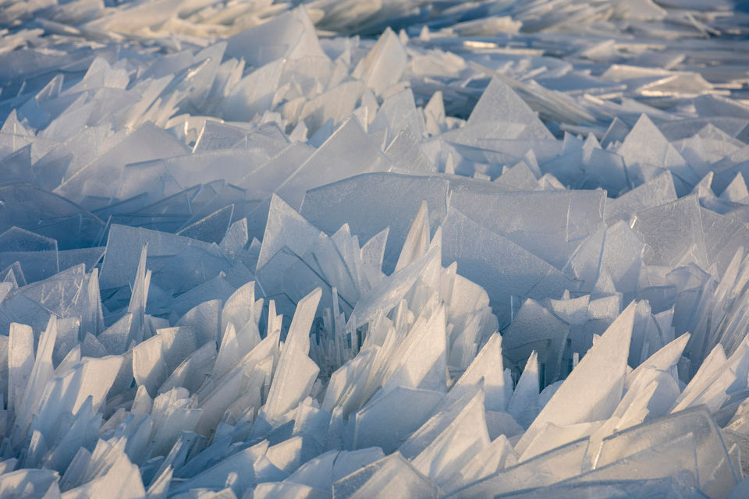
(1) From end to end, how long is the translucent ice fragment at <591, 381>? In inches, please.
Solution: About 17.7 inches.
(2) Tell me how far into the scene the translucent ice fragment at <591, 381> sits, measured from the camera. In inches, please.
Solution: About 107.4 inches.
